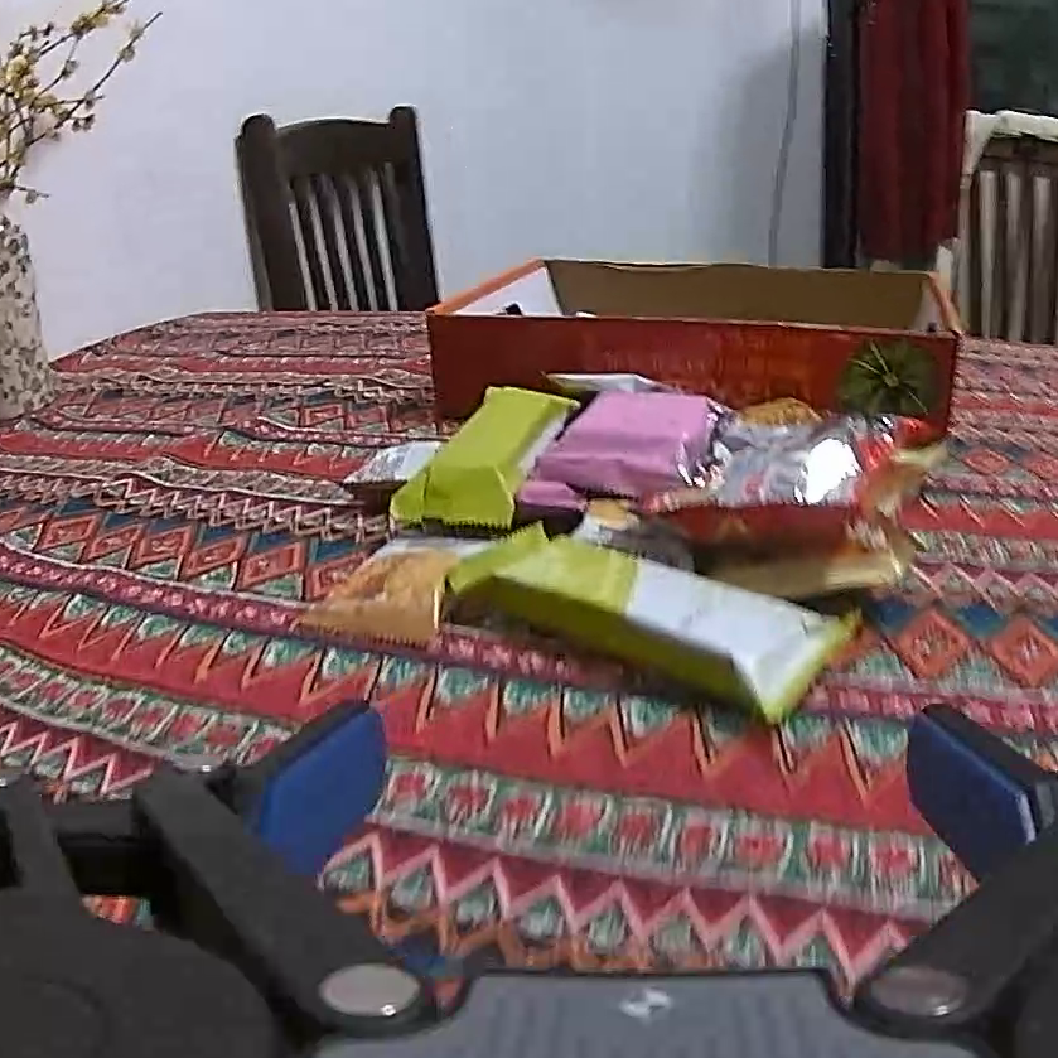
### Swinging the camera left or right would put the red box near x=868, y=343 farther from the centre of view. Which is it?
left

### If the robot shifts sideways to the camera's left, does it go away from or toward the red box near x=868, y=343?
away from

